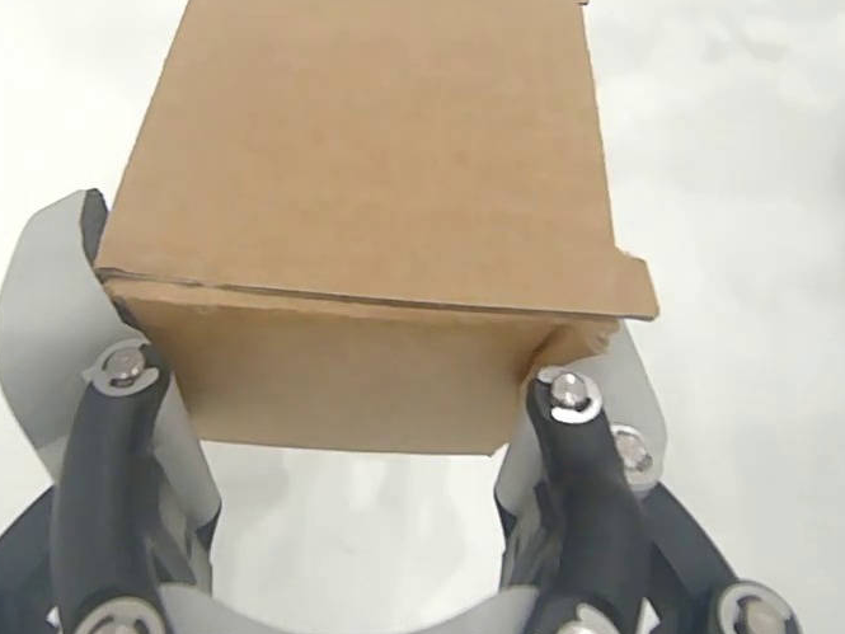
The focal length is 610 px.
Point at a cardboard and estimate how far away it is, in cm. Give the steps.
Pixel: (358, 219)
Endpoints: (121, 186), (610, 220)
Size in the image = sqrt((610 - 121)^2 + (220 - 186)^2) = 490 px
True size ≈ 7.7 cm
Distance from the camera = focal length * true size / size in the image = 610 * 7.7 / 490 = 9.6 cm
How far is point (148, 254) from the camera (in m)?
0.088
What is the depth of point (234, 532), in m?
0.210
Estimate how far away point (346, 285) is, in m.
0.087
